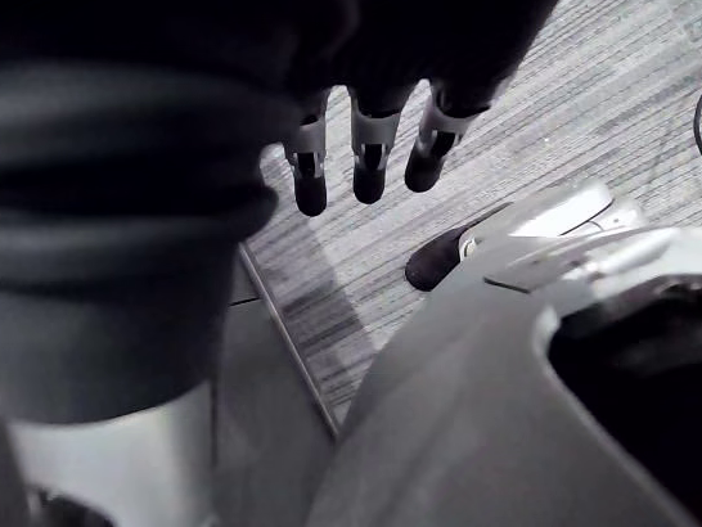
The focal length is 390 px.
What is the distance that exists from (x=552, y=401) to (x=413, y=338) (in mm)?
41

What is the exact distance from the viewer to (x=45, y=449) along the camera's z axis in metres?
0.061

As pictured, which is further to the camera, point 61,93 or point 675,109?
point 675,109

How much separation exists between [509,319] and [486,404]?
2.9 centimetres

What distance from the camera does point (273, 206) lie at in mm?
70

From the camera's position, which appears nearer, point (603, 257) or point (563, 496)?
point (563, 496)

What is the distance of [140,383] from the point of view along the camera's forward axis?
2.41 inches

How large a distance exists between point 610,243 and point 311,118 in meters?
0.093

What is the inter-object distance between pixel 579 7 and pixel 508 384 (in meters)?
0.645

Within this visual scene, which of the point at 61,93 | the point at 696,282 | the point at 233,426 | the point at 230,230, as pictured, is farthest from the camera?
the point at 233,426

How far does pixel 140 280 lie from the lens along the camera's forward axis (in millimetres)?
53

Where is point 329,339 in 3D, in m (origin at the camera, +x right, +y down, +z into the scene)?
(-0.037, 0.130, 0.652)

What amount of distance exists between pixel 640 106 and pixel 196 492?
65.7cm

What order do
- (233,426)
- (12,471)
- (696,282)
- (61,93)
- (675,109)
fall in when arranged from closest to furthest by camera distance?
(61,93), (696,282), (12,471), (233,426), (675,109)

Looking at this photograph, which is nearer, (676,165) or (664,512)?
(664,512)

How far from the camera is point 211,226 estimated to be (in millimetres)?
56

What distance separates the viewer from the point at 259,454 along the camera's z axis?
282 mm

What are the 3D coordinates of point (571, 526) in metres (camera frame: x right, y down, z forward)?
(0.040, 0.047, 0.071)

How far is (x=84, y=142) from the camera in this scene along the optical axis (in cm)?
4.0

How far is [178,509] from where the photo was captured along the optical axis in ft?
0.245

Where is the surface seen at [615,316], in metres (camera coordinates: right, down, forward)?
(0.062, 0.013, 0.097)

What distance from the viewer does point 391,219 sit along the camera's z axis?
2.019 feet

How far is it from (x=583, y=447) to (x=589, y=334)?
2.7 centimetres
